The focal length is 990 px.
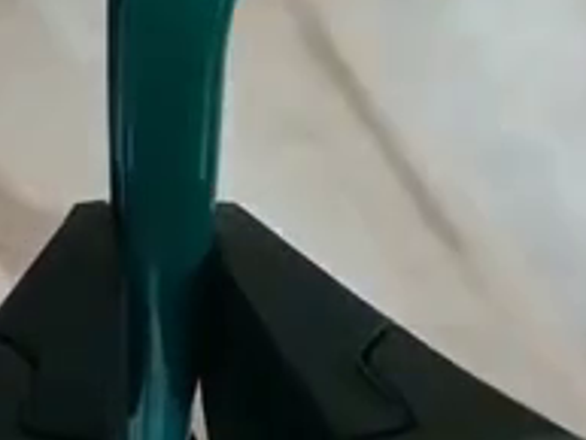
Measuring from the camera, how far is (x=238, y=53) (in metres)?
0.19

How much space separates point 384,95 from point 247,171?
0.03 m

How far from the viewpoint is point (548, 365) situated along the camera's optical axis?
0.768 feet

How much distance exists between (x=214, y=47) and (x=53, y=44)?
0.366 feet

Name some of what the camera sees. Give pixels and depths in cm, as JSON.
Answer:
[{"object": "pruning shears", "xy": [174, 4], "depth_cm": 8.3}]

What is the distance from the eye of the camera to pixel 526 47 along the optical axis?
0.20 metres

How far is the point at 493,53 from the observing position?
0.651ft

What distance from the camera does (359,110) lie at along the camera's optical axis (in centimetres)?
20.2

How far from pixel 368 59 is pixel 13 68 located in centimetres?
7.0

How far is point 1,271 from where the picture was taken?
0.692ft

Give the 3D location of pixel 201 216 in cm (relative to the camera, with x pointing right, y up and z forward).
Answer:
(-0.9, 0.0, 9.2)

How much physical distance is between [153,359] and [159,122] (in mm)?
23

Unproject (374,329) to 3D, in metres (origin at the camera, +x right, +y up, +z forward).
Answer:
(0.006, -0.008, 0.081)

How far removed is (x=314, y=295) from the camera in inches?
3.40

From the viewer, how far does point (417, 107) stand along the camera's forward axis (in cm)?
20.2
